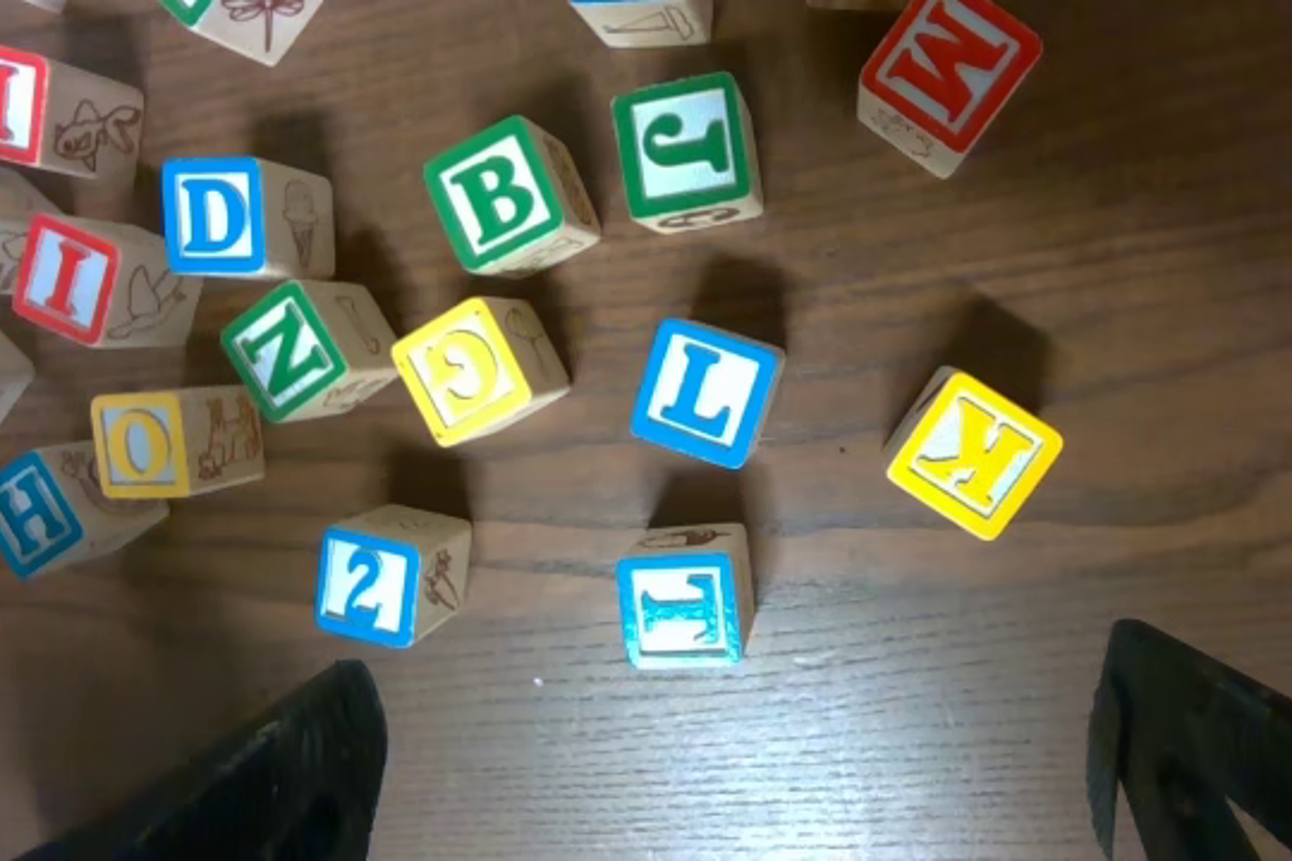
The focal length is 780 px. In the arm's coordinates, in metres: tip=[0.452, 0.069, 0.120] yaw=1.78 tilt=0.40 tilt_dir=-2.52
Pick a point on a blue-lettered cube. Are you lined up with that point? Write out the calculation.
Blue-lettered cube: at (711, 369)
Where the gripper would land: (793, 521)
Error right in the image: about -0.019 m
Error up in the image: about 0.043 m
Image right, in the arm's axes = (cos(yaw), sin(yaw)) = (cos(1.78), sin(1.78)) = (-0.208, 0.978)
Image up, in the arm's axes = (-sin(yaw), cos(yaw)) = (-0.978, -0.208)
Move = error right * image right + error up * image up = -0.019 * (-0.208, 0.978) + 0.043 * (-0.978, -0.208) = (-0.038, -0.028) m
Goal = tip + move = (0.452, 0.069) + (-0.038, -0.028) = (0.414, 0.041) m
Length of the move = sqrt((-0.038)^2 + (-0.028)^2) = 0.047 m
Lined up (within 0.02 m)? 0.047 >= 0.02, so no
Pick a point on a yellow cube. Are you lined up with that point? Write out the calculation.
Yellow cube: at (482, 371)
Where the gripper would land: (793, 521)
Error right in the image: about -0.078 m
Error up in the image: about 0.041 m
Image right, in the arm's axes = (cos(yaw), sin(yaw)) = (cos(1.78), sin(1.78)) = (-0.208, 0.978)
Image up, in the arm's axes = (-sin(yaw), cos(yaw)) = (-0.978, -0.208)
Move = error right * image right + error up * image up = -0.078 * (-0.208, 0.978) + 0.041 * (-0.978, -0.208) = (-0.024, -0.085) m
Goal = tip + move = (0.452, 0.069) + (-0.024, -0.085) = (0.428, -0.016) m
Length of the move = sqrt((-0.024)^2 + (-0.085)^2) = 0.088 m
Lined up (within 0.02 m)? 0.088 >= 0.02, so no
